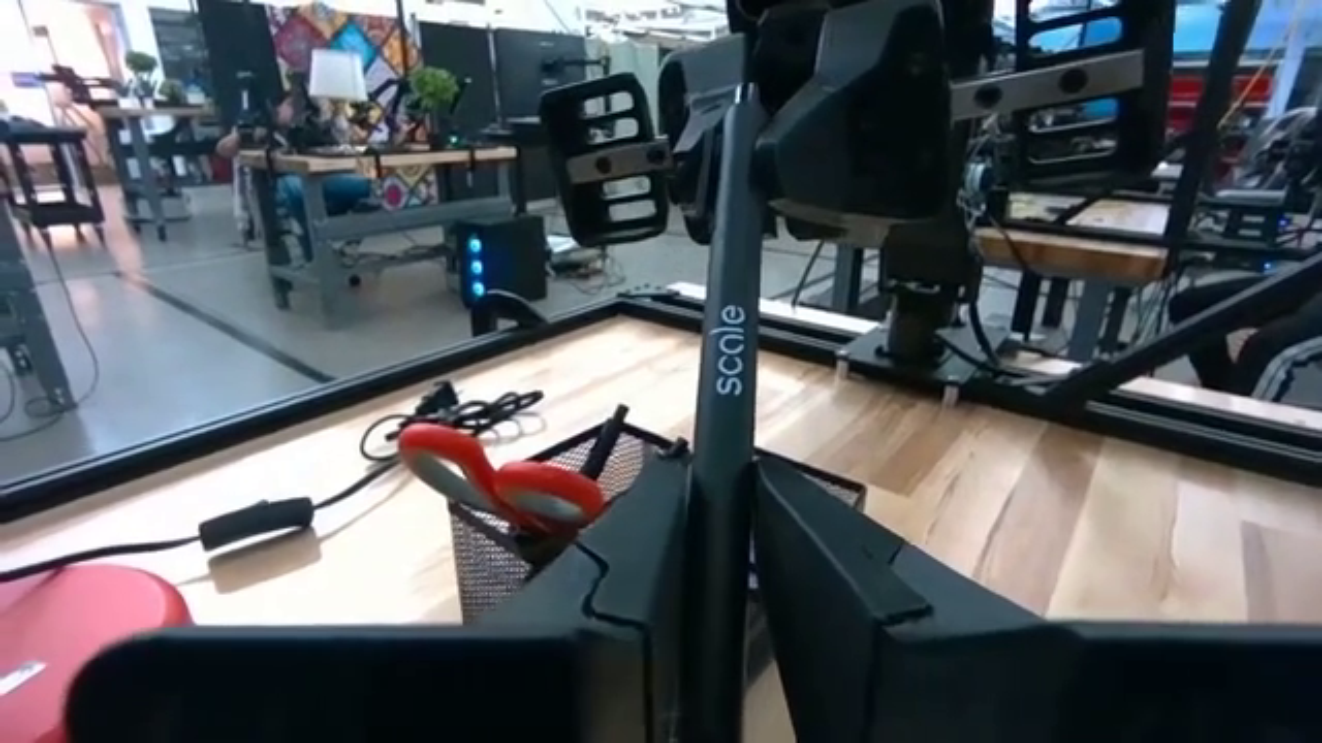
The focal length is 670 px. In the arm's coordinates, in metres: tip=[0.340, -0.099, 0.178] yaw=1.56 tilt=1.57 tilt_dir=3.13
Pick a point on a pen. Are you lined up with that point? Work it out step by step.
Pen: at (719, 351)
Going straight down, the gripper lands at: (727, 493)
Gap right in the image ≈ -0.002 m
Gap up in the image ≈ 0.009 m
Image right, in the arm's axes = (cos(yaw), sin(yaw)) = (cos(1.56), sin(1.56)) = (0.011, 1.000)
Image up, in the arm's axes = (-sin(yaw), cos(yaw)) = (-1.000, 0.011)
Move = gap right × image right + gap up × image up = -0.002 × (0.011, 1.000) + 0.009 × (-1.000, 0.011) = (-0.009, -0.002) m
New position = tip + move = (0.340, -0.099) + (-0.009, -0.002) = (0.331, -0.101) m
Distance to move = √((-0.009)² + (-0.002)²) = 0.009 m
Lined up (within 0.02 m)? 0.009 < 0.02, so yes
